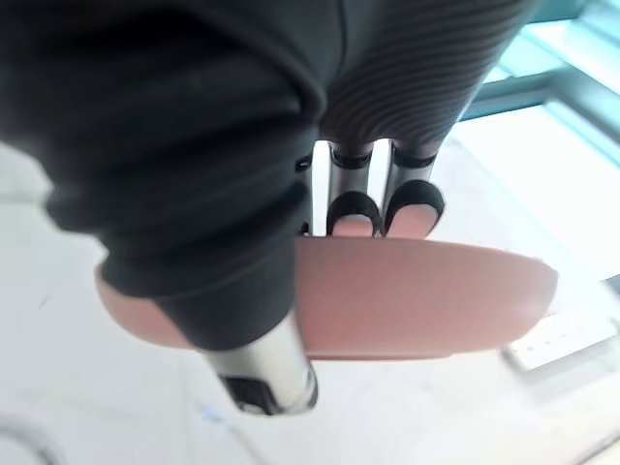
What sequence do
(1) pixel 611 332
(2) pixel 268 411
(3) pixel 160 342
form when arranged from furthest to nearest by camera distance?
1. (1) pixel 611 332
2. (3) pixel 160 342
3. (2) pixel 268 411

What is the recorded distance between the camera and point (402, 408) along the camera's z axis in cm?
47.4

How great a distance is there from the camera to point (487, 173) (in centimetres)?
79.4

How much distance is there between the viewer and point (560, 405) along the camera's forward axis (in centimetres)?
48.6

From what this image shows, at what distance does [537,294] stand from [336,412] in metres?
0.44

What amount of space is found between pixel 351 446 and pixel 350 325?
1.492 feet

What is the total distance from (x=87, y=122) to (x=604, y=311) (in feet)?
2.75

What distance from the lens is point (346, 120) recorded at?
0.08 metres

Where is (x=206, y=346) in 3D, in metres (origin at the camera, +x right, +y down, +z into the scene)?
(-0.024, 0.026, 0.074)

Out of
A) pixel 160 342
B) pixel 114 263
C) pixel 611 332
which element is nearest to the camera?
pixel 114 263

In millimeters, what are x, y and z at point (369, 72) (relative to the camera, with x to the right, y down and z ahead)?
(15, -39, 66)

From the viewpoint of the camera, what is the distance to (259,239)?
6.1 centimetres

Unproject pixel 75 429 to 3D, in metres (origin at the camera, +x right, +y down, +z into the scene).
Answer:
(-0.334, 0.274, 0.425)

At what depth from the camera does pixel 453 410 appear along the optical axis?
477mm

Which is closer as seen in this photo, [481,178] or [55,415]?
[55,415]

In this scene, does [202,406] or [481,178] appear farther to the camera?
[481,178]

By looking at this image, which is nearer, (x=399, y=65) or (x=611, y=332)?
(x=399, y=65)

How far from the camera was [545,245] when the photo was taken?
2.199 feet

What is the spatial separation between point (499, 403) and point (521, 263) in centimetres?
52.9

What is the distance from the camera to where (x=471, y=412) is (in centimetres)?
47.7

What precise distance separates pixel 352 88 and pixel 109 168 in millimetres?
54

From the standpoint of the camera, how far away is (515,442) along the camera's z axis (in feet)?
1.49

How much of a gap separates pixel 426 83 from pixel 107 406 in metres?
0.57
